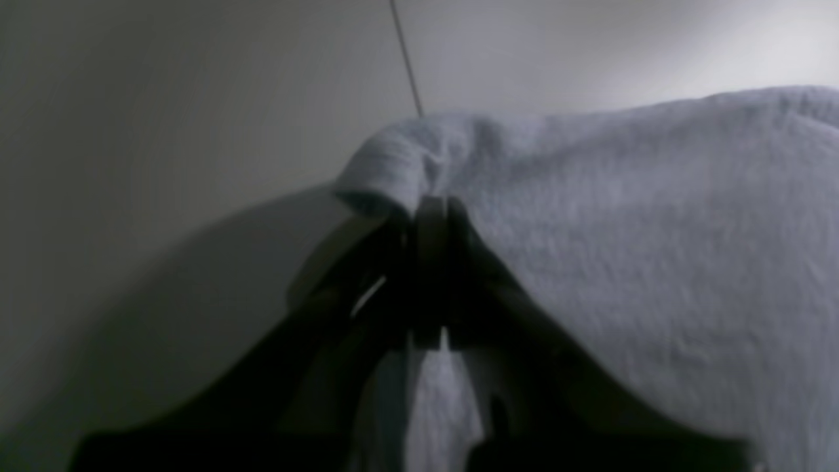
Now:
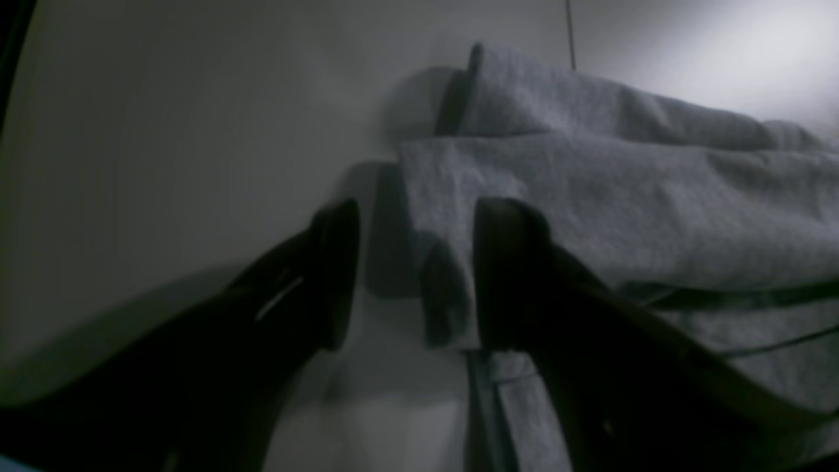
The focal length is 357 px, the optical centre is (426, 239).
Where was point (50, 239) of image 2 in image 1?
out of view
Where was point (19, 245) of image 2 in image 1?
out of view
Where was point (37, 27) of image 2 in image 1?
out of view
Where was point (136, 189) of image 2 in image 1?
out of view
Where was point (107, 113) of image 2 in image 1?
out of view
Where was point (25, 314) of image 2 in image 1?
out of view
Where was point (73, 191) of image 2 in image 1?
out of view
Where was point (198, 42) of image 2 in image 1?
out of view
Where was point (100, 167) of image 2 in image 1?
out of view
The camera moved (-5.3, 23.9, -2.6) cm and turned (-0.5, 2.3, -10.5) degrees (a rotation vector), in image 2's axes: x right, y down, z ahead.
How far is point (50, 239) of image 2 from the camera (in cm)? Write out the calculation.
Same point in image 1: out of view, so can't triangulate
Depth by eye ~ 11.2 cm
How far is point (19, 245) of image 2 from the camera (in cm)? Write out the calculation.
Same point in image 1: out of view, so can't triangulate
Depth by eye ~ 11.0 cm
